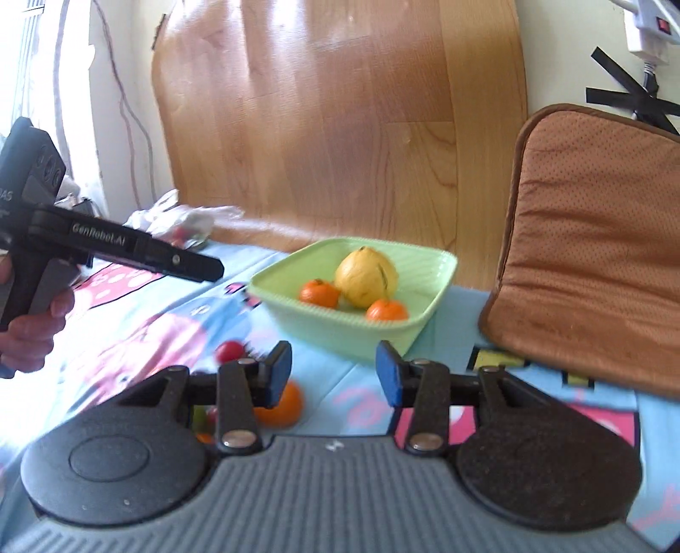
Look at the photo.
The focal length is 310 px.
Relative to the camera, the point at column 408, row 155 sits at a depth of 376 mm.
Relative to the camera, the point at column 302, row 246 sits at a depth of 516 mm.
Relative to the camera, the point at column 570, row 237 sits at a depth of 284 mm.
